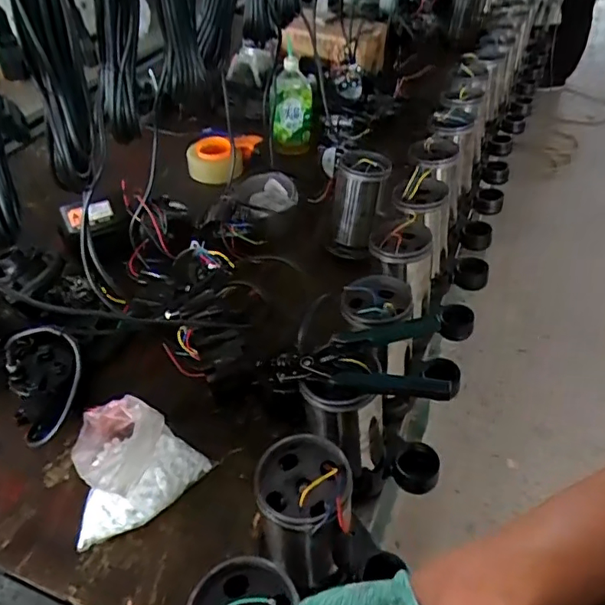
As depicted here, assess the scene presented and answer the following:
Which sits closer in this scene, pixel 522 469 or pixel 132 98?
pixel 132 98

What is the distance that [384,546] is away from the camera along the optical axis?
1.43 meters

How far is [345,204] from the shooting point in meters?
0.93

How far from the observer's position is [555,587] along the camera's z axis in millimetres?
316

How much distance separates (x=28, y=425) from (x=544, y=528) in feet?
2.16

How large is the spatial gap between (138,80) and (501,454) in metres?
1.41

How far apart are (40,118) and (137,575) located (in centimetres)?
50.6

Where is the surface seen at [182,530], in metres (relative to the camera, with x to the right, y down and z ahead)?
(-0.142, 0.270, 0.651)

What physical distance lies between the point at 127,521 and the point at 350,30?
1.18 meters

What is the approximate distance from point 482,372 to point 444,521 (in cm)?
49.8

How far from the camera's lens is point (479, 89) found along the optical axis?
1.10 m

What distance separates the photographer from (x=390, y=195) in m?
0.89

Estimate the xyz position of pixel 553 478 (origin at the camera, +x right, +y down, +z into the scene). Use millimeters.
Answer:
(709, 497, 1553)

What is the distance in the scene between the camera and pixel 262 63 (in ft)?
4.22

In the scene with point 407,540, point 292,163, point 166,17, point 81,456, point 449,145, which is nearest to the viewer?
point 81,456

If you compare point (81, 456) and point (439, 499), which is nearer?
point (81, 456)

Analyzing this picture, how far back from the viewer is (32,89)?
550mm

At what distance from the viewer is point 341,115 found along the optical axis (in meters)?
1.20

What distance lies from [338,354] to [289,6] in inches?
27.65

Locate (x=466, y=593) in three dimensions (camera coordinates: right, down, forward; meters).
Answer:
(0.094, 0.167, 0.315)

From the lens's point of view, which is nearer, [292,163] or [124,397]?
[124,397]

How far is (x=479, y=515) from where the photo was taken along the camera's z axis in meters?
1.48

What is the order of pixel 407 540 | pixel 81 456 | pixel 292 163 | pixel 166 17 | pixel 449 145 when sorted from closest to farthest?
pixel 81 456
pixel 166 17
pixel 449 145
pixel 292 163
pixel 407 540
